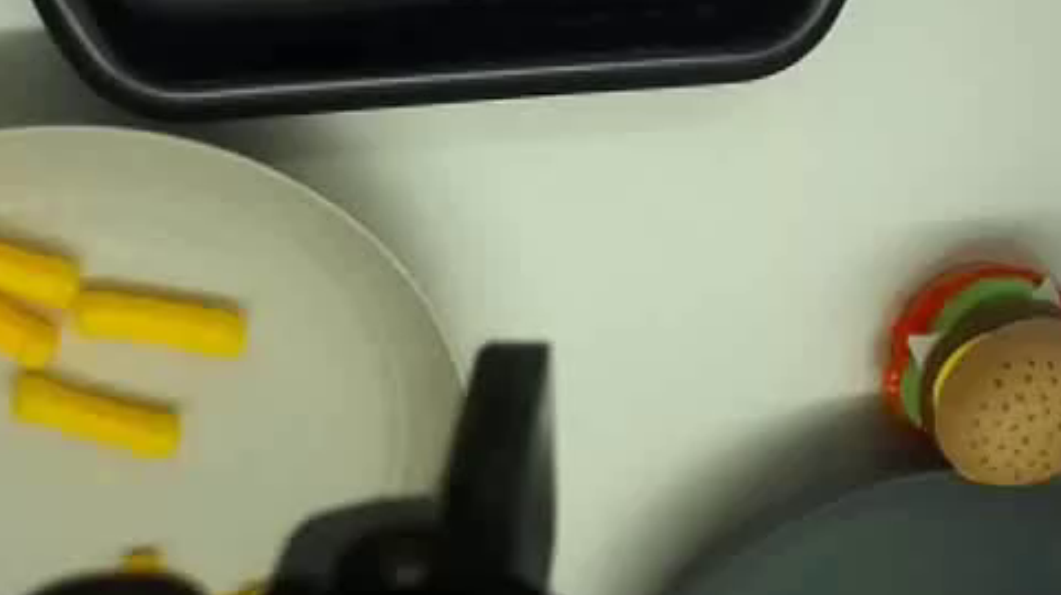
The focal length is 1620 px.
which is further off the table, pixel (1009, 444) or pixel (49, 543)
pixel (1009, 444)

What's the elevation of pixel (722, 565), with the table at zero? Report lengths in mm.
19

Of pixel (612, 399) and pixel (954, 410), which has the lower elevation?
pixel (612, 399)

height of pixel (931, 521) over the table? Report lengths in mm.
22

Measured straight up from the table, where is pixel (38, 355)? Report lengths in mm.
17

